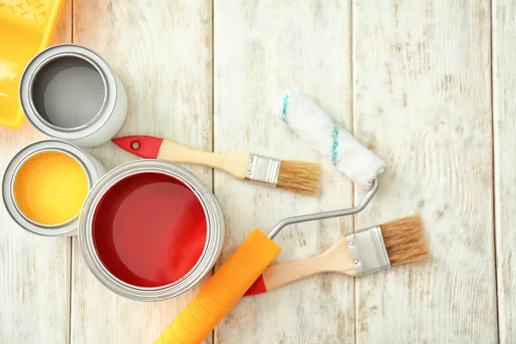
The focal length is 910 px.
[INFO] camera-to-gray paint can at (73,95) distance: 30 inches
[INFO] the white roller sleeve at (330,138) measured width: 1 inch
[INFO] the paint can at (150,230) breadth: 4 inches
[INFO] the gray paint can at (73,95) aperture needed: 3 inches
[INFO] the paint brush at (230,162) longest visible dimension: 7 inches
